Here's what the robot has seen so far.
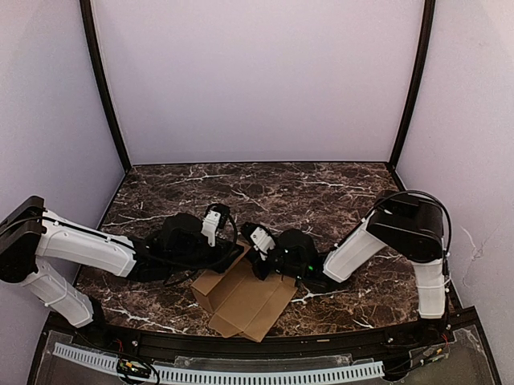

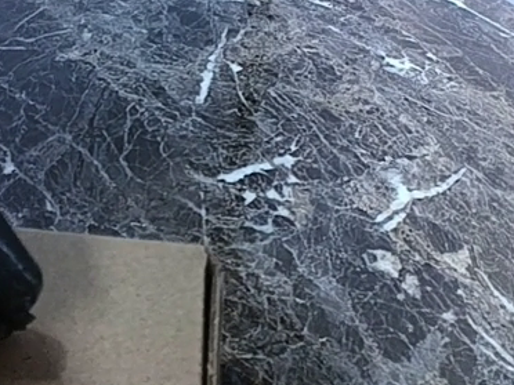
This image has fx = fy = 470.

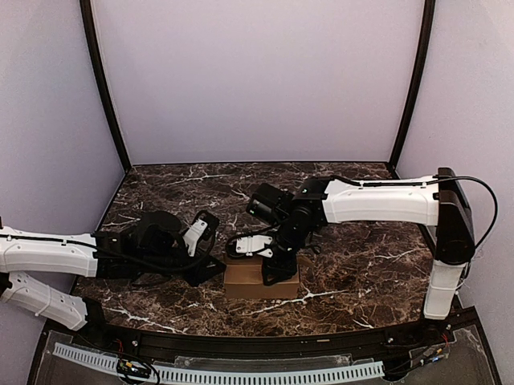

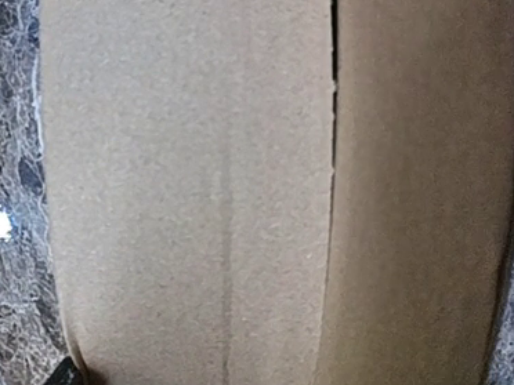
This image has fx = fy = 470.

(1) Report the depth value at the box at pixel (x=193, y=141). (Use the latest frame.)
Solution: 72 millimeters.
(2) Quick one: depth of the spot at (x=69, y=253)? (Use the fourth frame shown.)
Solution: 76 millimeters.
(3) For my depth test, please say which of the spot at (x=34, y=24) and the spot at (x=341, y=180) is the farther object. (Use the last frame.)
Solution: The spot at (x=34, y=24).
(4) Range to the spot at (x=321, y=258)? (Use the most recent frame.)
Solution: Looks like 76 millimeters.
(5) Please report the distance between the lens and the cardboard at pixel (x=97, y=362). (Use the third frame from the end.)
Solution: Close to 56 millimeters.
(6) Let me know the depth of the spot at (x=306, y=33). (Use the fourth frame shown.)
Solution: Close to 67 millimeters.
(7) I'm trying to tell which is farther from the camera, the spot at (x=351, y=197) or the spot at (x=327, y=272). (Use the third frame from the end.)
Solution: The spot at (x=351, y=197) is the more distant one.
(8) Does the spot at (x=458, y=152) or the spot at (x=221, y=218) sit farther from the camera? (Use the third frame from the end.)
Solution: I think the spot at (x=458, y=152).
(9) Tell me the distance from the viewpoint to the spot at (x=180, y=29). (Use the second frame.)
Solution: It's about 292 millimeters away.
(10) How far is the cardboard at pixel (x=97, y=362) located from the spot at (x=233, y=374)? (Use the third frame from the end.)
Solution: The distance is about 102 millimeters.
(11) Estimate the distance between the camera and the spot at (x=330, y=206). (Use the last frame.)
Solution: About 74 millimeters.
